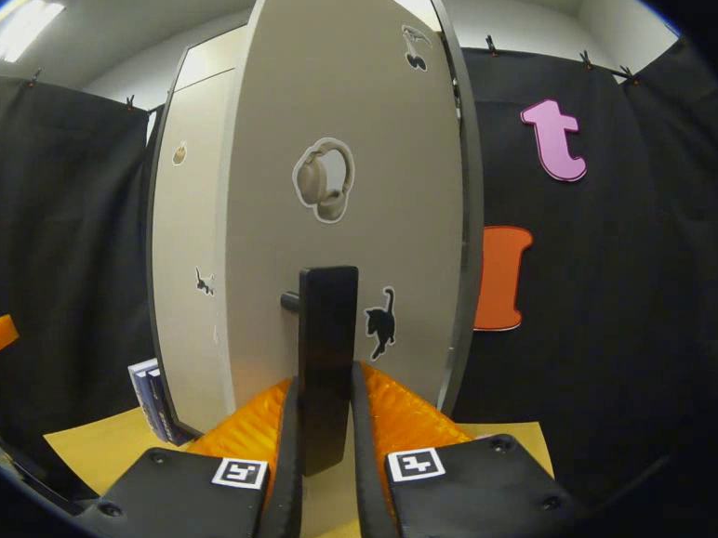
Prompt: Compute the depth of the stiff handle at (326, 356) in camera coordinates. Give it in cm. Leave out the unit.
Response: 12.7

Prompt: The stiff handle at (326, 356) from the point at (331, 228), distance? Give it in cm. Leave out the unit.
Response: 7.8

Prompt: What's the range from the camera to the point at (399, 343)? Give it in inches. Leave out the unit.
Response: 9.2

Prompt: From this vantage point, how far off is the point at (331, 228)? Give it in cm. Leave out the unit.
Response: 16.2

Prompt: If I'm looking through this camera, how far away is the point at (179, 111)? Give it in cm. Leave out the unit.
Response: 40.8

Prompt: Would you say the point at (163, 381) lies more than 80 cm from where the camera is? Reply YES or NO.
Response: NO.

